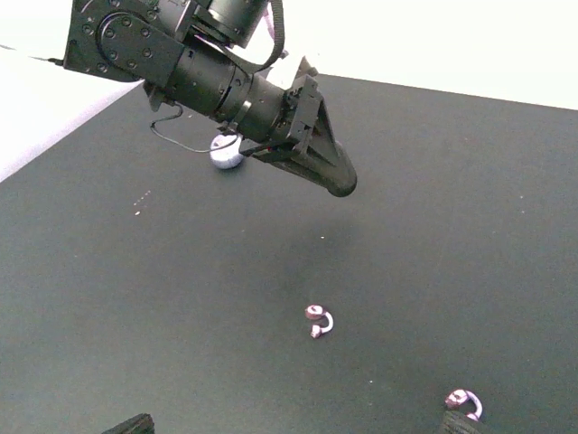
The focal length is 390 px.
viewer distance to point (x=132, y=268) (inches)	17.5
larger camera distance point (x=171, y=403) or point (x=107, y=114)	point (x=107, y=114)
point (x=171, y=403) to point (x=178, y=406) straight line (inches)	0.3
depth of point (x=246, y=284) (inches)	16.1
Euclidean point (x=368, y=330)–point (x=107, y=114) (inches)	24.1
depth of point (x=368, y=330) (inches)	14.0
